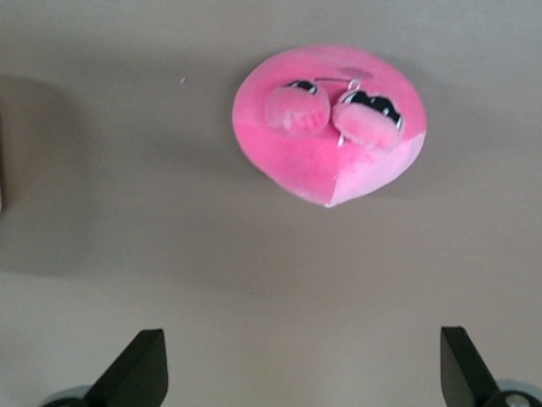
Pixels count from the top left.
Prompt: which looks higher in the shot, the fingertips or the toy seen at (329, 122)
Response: The toy seen at (329, 122) is higher in the shot.

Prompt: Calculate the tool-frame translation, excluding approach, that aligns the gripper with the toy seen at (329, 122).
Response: Move 0.9 centimeters to the right and 7.1 centimeters up.

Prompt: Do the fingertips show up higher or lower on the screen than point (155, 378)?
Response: The fingertips are higher in the shot.

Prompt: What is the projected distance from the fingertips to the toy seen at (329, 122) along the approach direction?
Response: Around 21.3 centimeters to go.

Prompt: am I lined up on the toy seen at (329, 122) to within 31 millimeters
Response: No

